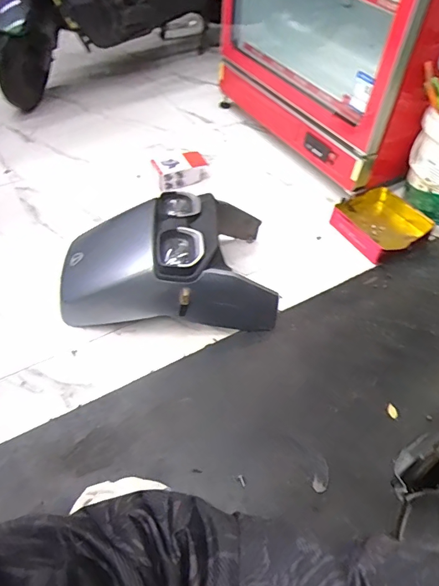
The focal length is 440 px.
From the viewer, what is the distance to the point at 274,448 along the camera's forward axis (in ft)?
3.159

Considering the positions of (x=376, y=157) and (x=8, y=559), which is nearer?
(x=8, y=559)

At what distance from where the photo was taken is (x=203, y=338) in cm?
113.1

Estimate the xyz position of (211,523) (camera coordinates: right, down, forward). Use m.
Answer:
(-0.006, 0.173, 0.330)

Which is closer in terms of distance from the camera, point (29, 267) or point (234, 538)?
point (234, 538)

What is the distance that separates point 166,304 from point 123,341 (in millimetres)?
141

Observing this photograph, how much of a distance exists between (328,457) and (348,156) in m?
0.954

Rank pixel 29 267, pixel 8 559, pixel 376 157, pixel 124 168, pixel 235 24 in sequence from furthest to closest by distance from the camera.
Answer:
pixel 235 24
pixel 124 168
pixel 376 157
pixel 29 267
pixel 8 559

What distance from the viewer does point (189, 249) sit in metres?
1.098

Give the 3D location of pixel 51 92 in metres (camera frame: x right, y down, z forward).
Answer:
(-0.723, -0.858, 1.878)

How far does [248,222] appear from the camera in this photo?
1.323m

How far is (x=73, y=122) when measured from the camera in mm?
1732

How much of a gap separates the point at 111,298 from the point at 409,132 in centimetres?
106.1

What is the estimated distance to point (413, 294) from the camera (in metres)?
1.294

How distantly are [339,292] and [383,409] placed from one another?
1.240ft

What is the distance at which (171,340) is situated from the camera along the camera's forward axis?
111.6 cm

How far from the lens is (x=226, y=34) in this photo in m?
1.800

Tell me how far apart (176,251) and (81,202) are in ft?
1.801

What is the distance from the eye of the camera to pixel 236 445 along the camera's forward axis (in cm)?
95.4

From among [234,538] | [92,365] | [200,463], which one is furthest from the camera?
[92,365]

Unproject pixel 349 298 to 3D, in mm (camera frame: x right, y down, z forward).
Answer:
(383, 17, 1288)

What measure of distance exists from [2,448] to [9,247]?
26.60 inches

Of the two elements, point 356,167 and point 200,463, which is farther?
point 356,167
